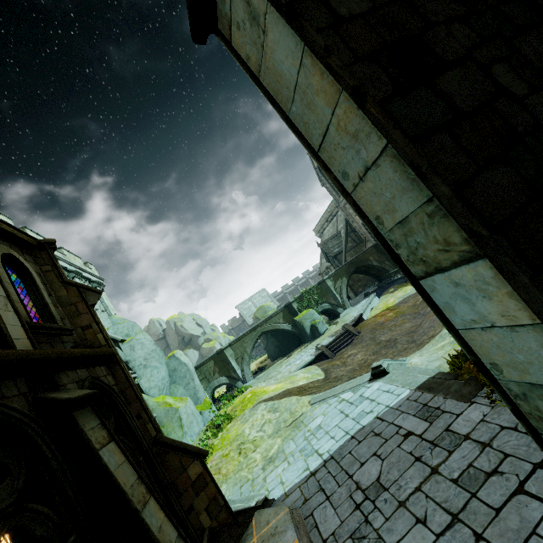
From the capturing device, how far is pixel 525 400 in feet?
7.91

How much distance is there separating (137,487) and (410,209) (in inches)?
214

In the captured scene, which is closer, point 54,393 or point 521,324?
point 521,324

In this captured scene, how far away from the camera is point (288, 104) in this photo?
9.83ft

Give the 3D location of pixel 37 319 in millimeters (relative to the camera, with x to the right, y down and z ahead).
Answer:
(-5169, 1060, 6004)

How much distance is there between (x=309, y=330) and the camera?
29.9m

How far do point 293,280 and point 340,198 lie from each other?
3778cm

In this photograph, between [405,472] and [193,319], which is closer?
[405,472]

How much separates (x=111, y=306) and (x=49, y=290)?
18276 mm

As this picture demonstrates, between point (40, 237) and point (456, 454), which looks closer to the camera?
point (456, 454)

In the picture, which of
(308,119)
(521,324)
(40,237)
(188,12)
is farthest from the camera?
(40,237)

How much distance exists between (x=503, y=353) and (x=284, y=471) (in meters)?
8.65

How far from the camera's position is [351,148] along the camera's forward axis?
2.55m

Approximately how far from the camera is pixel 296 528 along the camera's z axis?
19.3ft

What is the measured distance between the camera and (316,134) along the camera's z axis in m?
2.87

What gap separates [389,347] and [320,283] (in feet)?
56.9

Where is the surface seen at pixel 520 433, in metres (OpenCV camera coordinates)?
(4.41, 2.88, 4.81)

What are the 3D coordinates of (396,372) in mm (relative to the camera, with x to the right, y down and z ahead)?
(4620, 3712, 10023)

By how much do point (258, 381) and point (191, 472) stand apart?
22096 millimetres

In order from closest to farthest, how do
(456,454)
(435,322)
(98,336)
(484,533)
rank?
(484,533), (456,454), (98,336), (435,322)

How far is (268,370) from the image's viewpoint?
30219mm

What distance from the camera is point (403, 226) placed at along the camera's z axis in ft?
8.30

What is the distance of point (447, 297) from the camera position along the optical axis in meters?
2.54
